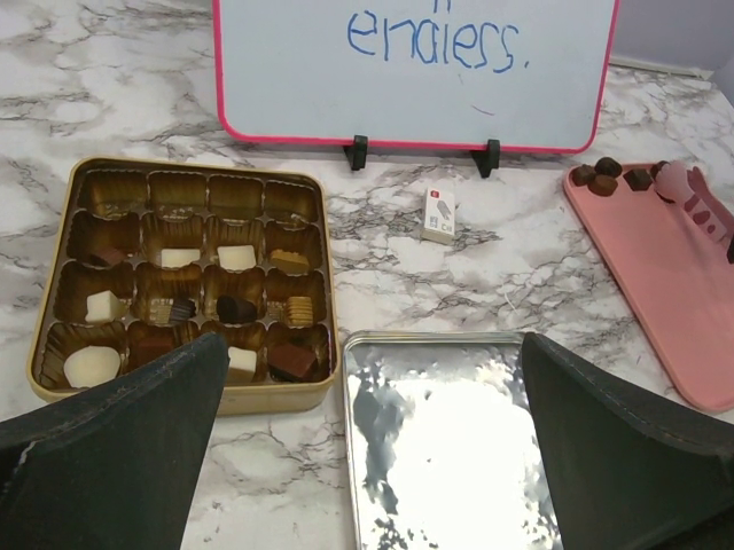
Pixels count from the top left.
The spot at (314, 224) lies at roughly 0.398 m from the camera.
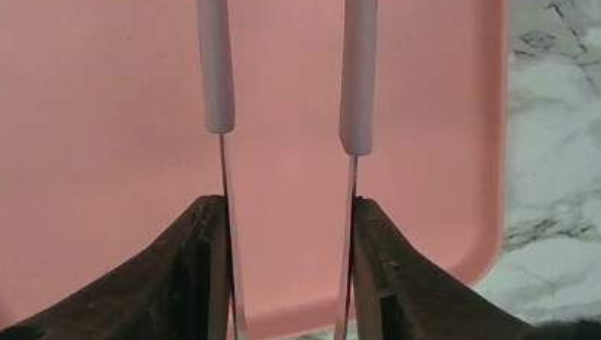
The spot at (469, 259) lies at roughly 0.291 m from the camera.
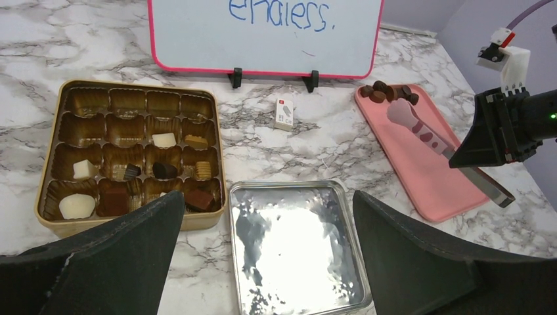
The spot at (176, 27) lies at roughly 0.421 m from the camera.
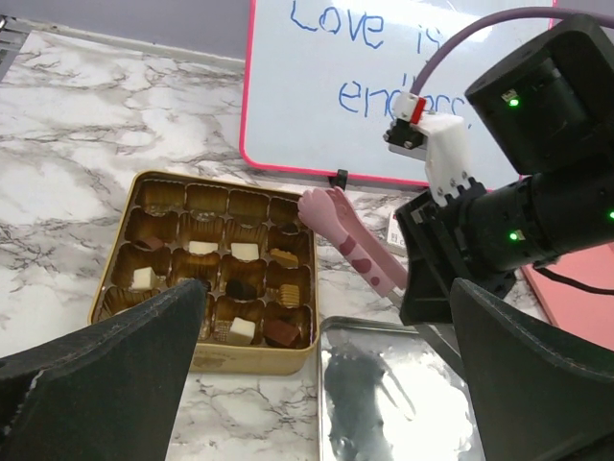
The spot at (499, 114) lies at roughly 0.218 m from the camera.
